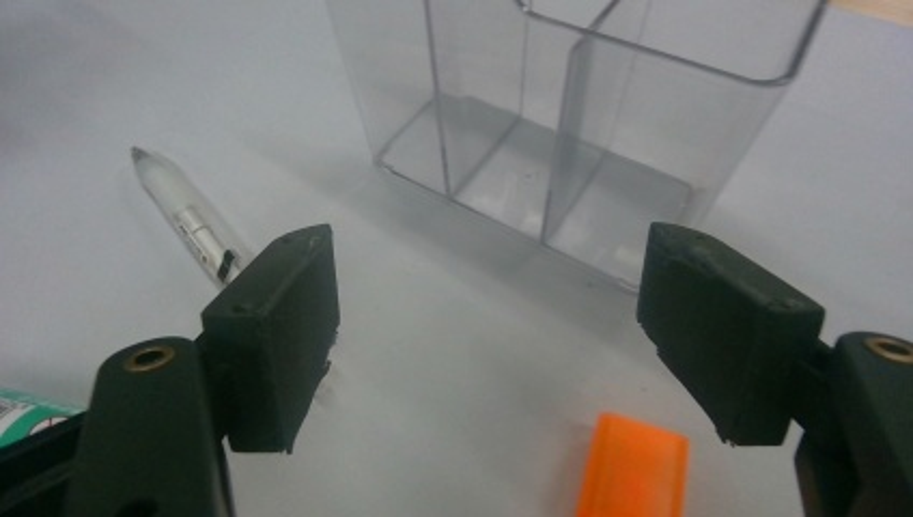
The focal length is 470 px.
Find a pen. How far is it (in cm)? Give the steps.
Position in the image: (181, 216)
Endpoints: (170, 223), (202, 198)
Span in pixels = √((202 - 170)² + (223 - 198)²) = 41 px
Real span ≈ 1.6 cm
Depth = focal length × real span / span in pixels = 470 × 1.6 / 41 = 18.3 cm
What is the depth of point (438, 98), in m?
0.14
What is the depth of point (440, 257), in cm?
17.6
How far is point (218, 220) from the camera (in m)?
0.19
